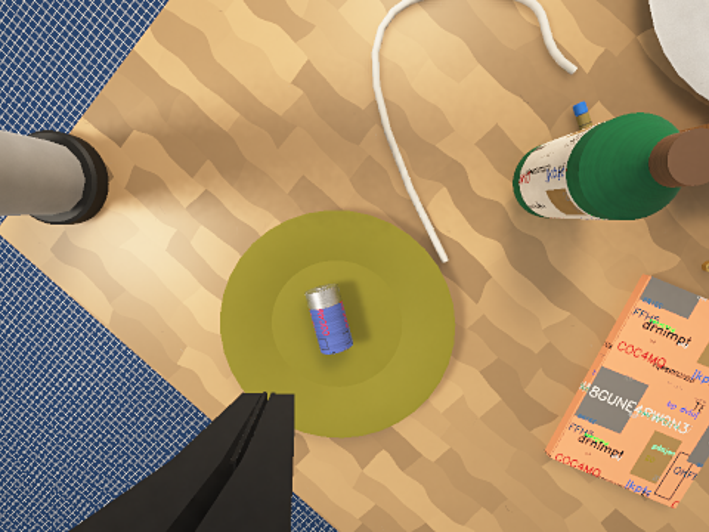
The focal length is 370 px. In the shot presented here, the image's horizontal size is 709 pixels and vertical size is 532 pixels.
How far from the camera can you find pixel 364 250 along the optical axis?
358 millimetres

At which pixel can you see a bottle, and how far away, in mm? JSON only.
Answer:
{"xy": [616, 169], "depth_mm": 234}

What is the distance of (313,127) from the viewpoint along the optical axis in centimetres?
35.1

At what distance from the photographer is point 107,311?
0.38m

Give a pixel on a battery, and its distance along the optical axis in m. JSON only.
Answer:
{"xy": [328, 318], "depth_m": 0.340}

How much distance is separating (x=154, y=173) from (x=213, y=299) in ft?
0.46

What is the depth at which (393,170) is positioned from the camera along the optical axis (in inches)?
14.01

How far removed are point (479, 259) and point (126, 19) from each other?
1.12 metres

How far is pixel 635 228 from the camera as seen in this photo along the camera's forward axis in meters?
0.36

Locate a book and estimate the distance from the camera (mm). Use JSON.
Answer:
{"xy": [662, 390], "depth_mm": 374}

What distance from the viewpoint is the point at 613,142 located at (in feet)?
0.78

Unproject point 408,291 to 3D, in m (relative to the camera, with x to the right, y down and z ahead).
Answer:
(0.053, 0.025, 0.364)

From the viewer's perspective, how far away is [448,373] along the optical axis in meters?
0.39

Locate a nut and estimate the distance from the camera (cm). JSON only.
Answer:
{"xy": [706, 266], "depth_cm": 36.1}

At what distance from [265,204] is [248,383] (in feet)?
0.60

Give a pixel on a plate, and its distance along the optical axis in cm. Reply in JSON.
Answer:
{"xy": [377, 309], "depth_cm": 37.2}

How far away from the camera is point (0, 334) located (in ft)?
3.51

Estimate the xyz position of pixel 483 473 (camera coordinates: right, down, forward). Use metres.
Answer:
(0.138, 0.223, 0.402)

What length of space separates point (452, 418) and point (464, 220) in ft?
0.68
